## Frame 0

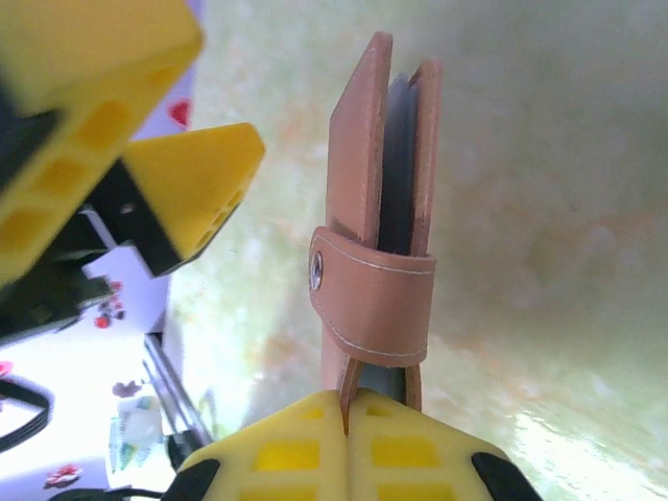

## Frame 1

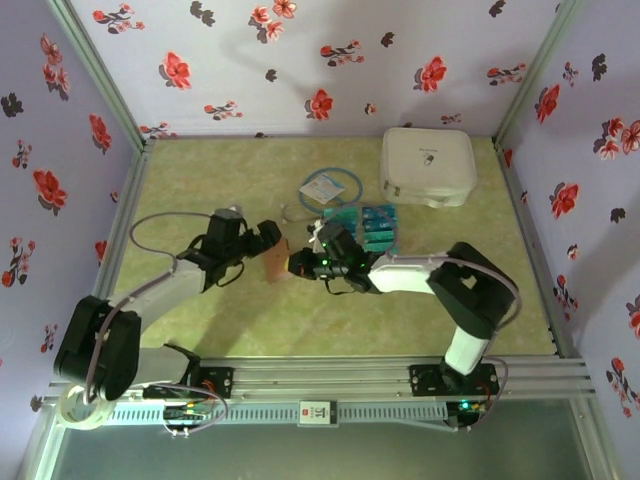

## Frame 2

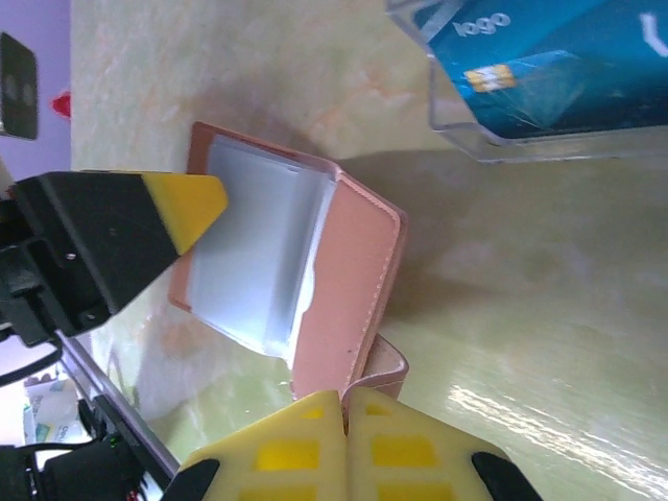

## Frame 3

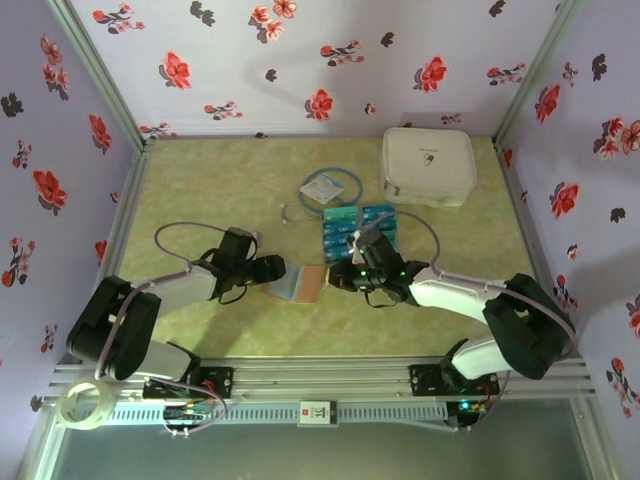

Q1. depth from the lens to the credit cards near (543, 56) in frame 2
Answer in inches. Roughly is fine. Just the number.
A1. 4

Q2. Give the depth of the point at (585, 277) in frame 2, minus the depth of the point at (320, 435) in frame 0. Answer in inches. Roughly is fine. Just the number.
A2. 2

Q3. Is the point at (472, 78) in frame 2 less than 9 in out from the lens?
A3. yes

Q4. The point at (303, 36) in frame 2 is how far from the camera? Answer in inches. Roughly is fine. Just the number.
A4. 8

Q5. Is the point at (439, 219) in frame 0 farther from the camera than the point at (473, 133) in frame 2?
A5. yes

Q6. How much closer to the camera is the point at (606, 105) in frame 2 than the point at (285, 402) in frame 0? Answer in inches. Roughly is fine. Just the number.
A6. 7

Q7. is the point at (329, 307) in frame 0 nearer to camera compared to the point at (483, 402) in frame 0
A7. yes

